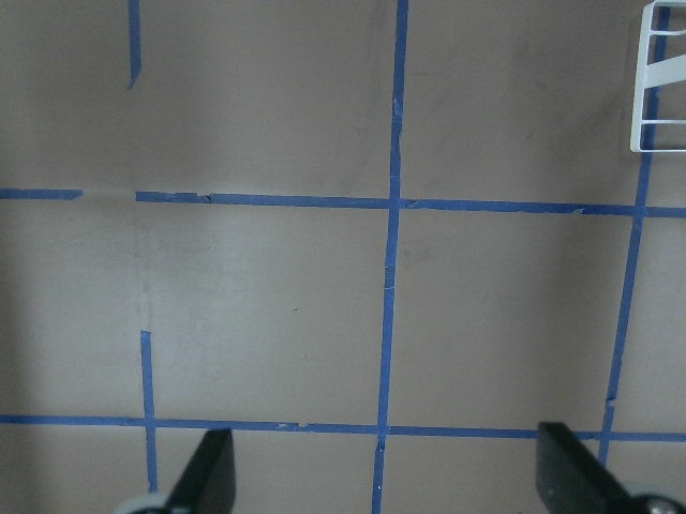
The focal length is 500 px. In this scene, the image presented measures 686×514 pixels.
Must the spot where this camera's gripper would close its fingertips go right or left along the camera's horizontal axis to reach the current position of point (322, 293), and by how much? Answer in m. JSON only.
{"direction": "left", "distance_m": 0.035}

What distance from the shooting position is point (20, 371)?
0.52m

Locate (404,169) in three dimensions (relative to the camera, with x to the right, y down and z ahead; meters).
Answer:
(0.057, -0.083, 0.475)

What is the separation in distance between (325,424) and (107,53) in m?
0.42

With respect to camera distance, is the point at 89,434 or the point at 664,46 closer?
the point at 664,46

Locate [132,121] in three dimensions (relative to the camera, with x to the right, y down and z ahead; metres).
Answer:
(-0.200, -0.128, 0.469)

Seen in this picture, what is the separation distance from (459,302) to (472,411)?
0.395 feet

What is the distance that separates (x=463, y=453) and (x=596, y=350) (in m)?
0.17

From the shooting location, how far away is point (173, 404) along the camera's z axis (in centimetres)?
52.4

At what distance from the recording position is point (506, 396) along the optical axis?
520 millimetres

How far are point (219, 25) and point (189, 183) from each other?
0.483 ft

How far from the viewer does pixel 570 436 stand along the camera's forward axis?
0.437 feet

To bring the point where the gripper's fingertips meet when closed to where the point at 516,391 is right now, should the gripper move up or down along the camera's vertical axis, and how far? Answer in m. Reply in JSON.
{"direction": "down", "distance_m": 0.082}

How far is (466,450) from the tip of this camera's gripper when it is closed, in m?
0.42

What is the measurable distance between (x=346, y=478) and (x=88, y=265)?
0.35m

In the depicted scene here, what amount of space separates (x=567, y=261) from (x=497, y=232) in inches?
2.99

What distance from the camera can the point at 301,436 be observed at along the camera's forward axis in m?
0.53

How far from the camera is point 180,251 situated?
492 mm

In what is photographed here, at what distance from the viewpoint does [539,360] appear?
1.678ft

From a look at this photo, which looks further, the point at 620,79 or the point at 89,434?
the point at 89,434

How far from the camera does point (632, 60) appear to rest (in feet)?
1.49

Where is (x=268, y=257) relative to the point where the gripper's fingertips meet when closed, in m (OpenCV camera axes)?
(-0.088, -0.057, 0.333)

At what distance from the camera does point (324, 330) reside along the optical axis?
0.51 meters

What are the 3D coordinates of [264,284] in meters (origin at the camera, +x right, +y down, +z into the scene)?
(-0.081, 0.027, 0.498)

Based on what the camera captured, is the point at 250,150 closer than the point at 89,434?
Yes
